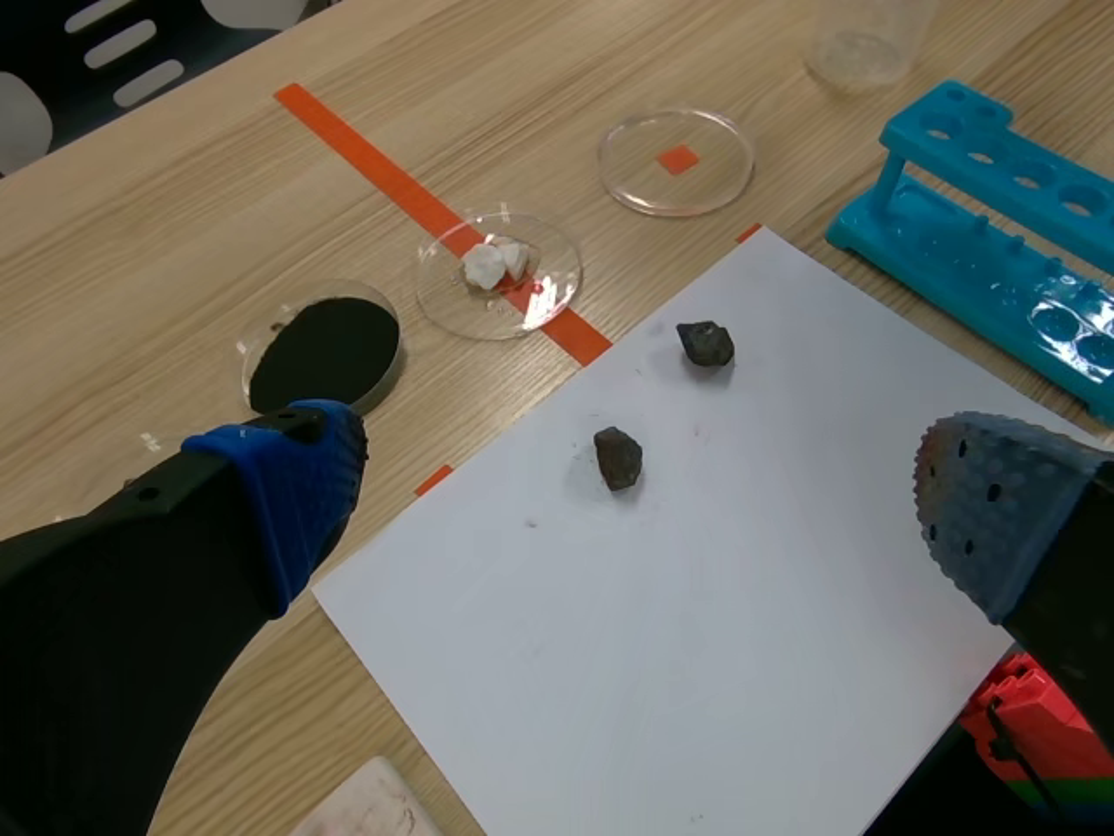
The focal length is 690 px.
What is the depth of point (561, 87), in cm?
52.7
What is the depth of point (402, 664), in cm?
32.7
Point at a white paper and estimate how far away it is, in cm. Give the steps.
Position in the image: (731, 629)
Opposite edges: (580, 372), (904, 778)
Size in pixels = √((904 - 580)² + (778 - 372)²) = 519 px
Actual size ≈ 25.1 cm
Distance = focal length · actual size / size in pixels = 690 · 25.1 / 519 = 33.4 cm
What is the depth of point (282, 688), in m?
0.326
